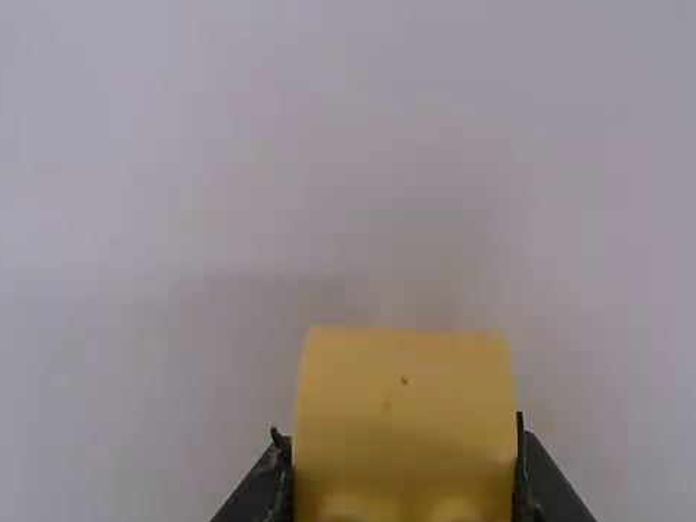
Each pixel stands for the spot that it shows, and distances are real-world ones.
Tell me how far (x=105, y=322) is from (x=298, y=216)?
0.05 metres

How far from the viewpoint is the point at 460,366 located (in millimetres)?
87

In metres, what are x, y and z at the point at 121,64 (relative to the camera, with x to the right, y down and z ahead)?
(-0.050, -0.044, 0.131)

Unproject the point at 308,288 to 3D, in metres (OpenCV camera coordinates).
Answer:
(-0.008, 0.006, 0.126)

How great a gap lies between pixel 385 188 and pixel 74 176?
7.0 cm

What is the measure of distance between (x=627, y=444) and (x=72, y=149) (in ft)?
0.45

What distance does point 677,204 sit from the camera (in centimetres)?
11.7

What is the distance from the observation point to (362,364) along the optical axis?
0.09 metres

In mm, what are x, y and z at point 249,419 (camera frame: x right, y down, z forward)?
(-21, 35, 127)

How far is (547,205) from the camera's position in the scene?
12.0 centimetres

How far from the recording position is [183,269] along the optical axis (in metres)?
0.13

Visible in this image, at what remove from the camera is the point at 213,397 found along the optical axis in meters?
0.13

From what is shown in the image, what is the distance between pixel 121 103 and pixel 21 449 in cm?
8.1

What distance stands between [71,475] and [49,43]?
0.10 m

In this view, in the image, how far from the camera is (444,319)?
0.12 meters

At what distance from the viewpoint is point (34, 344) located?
0.13 meters

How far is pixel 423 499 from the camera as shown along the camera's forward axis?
70 mm

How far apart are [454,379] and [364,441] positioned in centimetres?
1.6
